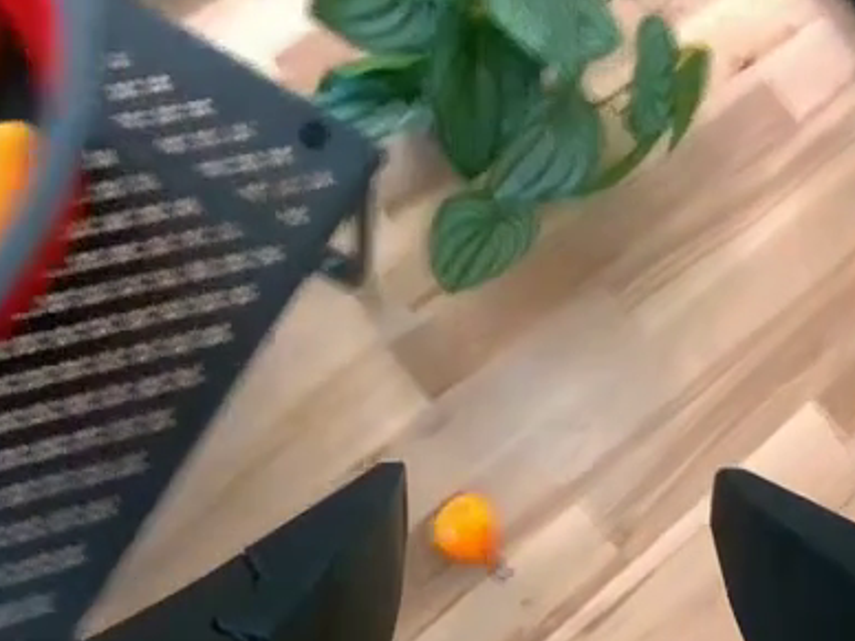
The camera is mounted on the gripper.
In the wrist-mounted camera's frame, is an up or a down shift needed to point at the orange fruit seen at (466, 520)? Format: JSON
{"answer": "down"}

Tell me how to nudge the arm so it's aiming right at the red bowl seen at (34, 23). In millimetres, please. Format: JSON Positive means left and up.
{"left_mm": 137, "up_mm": 82}

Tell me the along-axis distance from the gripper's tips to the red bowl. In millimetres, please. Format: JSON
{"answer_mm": 121}

